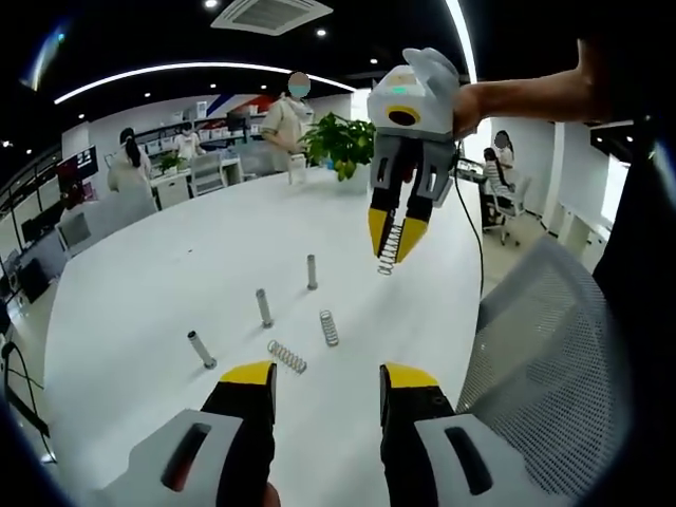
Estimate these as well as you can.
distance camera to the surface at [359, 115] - 501.3 cm.
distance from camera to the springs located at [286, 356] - 24.6 cm.
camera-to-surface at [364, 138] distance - 71.7 cm.
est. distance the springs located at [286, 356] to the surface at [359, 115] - 632.1 cm.
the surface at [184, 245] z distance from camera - 49.4 cm.
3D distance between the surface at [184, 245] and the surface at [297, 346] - 44.4 cm.
